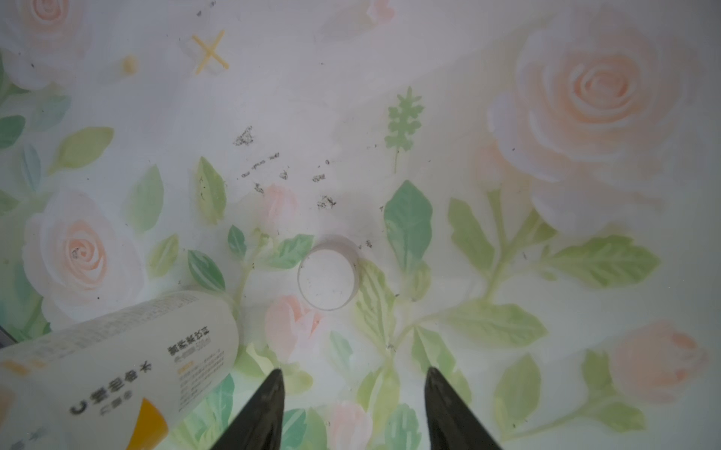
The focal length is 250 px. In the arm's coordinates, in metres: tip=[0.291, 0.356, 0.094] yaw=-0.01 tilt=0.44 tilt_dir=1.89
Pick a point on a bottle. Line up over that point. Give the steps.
Bottle: at (106, 381)
Going straight down, the gripper lands at: (372, 311)
Offset right in the image ≈ -0.098 m
Offset up in the image ≈ -0.004 m
Image right, in the arm's axes = (cos(yaw), sin(yaw)) = (cos(-0.01), sin(-0.01)) = (1.000, -0.010)
Image up, in the arm's axes = (-sin(yaw), cos(yaw)) = (0.010, 1.000)
Move = offset right · image right + offset up · image up = -0.098 · (1.000, -0.010) + (-0.004) · (0.010, 1.000) = (-0.098, -0.003) m
New position = tip + move = (0.291, 0.356) + (-0.098, -0.003) = (0.193, 0.353) m
Length of the move = √((-0.098)² + (-0.003)²) = 0.098 m
Lined up before the move (within 0.02 m)? 0.098 ≥ 0.02, so no
